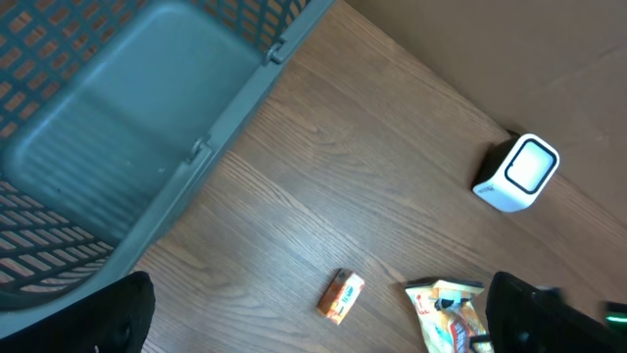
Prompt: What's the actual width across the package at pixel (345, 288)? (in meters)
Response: 0.045 meters.

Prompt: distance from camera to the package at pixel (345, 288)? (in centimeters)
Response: 47.9 centimeters.

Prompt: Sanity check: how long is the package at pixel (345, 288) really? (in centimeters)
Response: 7.4 centimeters.

